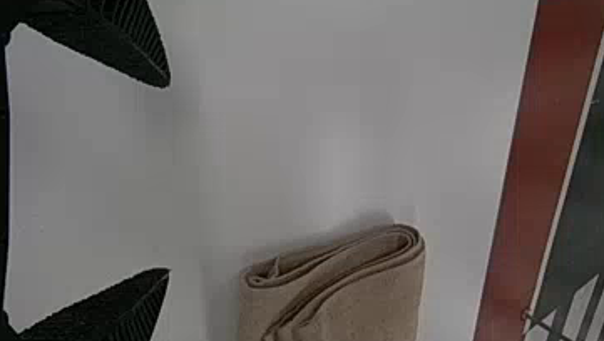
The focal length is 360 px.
z offset the spot at column 526, row 325 from the towel near column 372, row 316: 8.6 feet
the spot at column 536, row 325 z distance from camera: 10.3 feet
distance camera to the spot at column 578, row 10: 6.6 feet
the spot at column 588, row 37 depth value: 7.1 feet
far object the spot at column 404, row 233 vs the spot at column 276, row 101: The spot at column 404, row 233
real distance the spot at column 526, row 325 to the towel near column 372, row 316: 11.3 feet
the spot at column 529, row 20 z-depth: 1.4 feet
